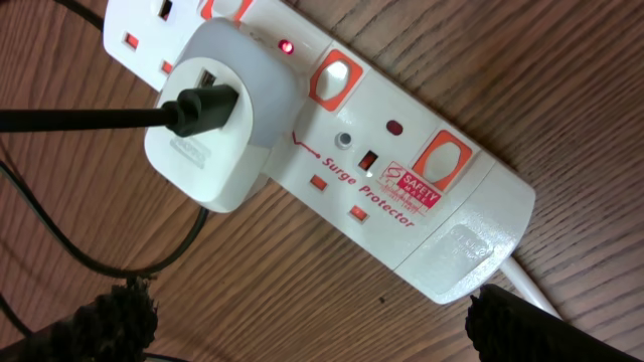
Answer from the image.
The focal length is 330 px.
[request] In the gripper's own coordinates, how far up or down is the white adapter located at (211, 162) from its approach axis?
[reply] The up/down move of the end effector in its own frame that lines it up with the white adapter located at (211, 162) is 2.9 centimetres up.
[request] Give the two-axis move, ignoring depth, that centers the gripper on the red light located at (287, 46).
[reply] In its own frame, the gripper should go toward the red light located at (287, 46) by 1.3 centimetres to the left and 6.5 centimetres up.
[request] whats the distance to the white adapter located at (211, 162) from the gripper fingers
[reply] The gap between the jaw tips and the white adapter located at (211, 162) is about 5.9 centimetres.
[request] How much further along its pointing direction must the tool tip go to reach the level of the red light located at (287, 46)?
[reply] Along the tool axis, the red light located at (287, 46) sits beyond the tool tip by 6.9 centimetres.
